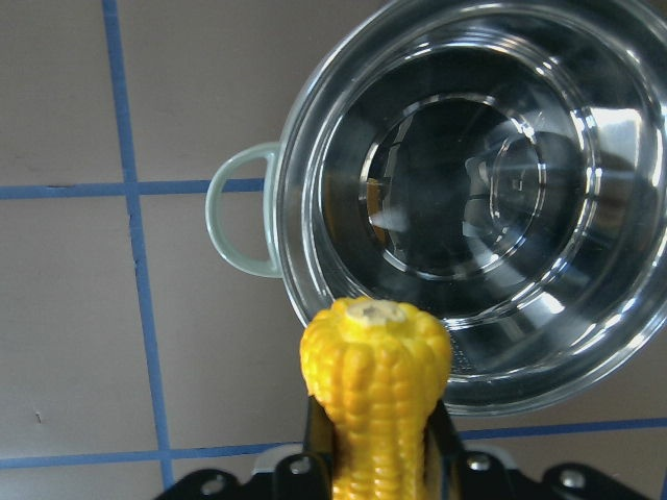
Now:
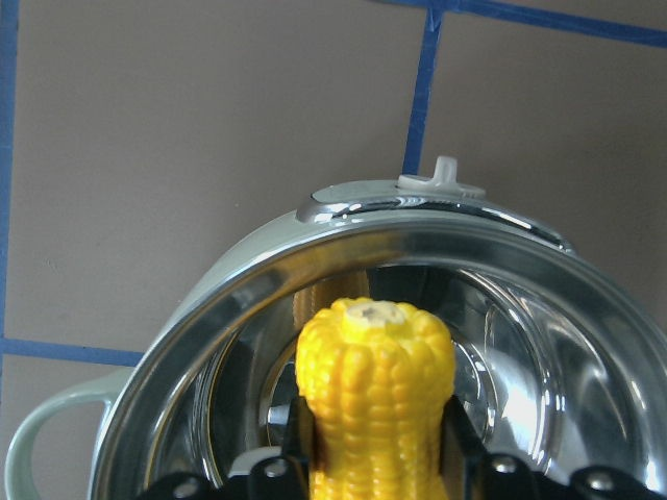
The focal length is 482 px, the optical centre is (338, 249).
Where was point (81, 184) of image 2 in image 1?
[178, 39]
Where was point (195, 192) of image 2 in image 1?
[273, 32]
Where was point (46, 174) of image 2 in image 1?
[148, 34]
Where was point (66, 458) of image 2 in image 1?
[203, 275]
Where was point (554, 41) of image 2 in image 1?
out of view
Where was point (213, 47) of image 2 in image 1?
out of view
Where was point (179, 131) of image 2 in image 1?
out of view
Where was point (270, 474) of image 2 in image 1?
on the gripper
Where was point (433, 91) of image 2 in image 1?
out of view
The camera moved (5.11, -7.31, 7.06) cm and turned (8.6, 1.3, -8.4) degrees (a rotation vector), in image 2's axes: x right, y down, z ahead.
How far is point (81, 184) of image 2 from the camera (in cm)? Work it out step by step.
In image 1: (178, 39)
Lens distortion: small
With the camera's turn undone = (178, 39) rotated by (-8.6, -1.3, 8.4) degrees = (201, 99)
Shift in x = 201 − 81 = 120 px
Pixels from centre = 201 − 338 = -137 px
Depth = (focal length × move right − pixels from centre × move ahead) ÷ shift = (482 × 5.11 − (-137) × 7.06) ÷ 120 = (2463.02 − (-967.22)) ÷ 120 = 3430.24 ÷ 120 = 28.6 cm
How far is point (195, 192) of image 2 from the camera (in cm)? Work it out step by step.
In image 1: (273, 32)
Lens distortion: small
With the camera's turn undone = (273, 32) rotated by (-8.6, -1.3, 8.4) degrees = (291, 106)
Shift in x = 291 − 195 = 96 px
Pixels from centre = 291 − 338 = -47 px
Depth = (focal length × move right − pixels from centre × move ahead) ÷ shift = (482 × 5.11 − (-47) × 7.06) ÷ 96 = (2463.02 − (-331.82)) ÷ 96 = 2794.84 ÷ 96 = 29.1 cm
